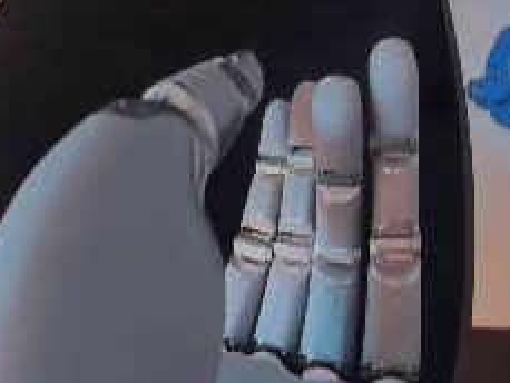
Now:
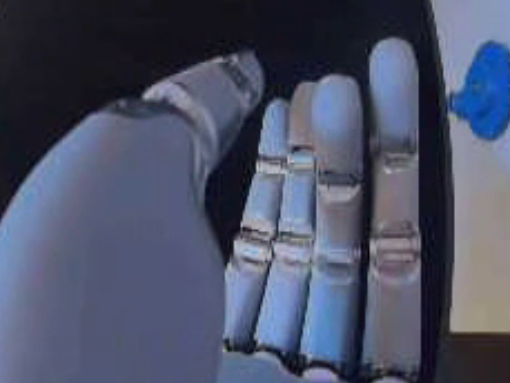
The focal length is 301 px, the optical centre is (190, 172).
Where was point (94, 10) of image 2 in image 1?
[100, 7]
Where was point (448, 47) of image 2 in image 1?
[467, 34]
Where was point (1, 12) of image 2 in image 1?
[6, 12]
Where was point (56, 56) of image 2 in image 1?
[63, 55]
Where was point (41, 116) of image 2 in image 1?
[47, 116]
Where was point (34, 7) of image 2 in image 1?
[40, 7]
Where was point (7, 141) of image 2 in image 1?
[14, 141]
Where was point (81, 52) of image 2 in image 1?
[87, 50]
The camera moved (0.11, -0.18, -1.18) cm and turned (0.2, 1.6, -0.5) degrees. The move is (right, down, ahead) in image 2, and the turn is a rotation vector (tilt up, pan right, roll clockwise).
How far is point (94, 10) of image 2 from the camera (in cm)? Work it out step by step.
Match in image 1: (100, 7)
Lens distortion: too large to triangulate
Depth ≈ 92.4 cm
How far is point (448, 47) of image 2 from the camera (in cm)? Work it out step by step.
Match in image 1: (467, 34)
Lens distortion: too large to triangulate
Depth ≈ 22.7 cm
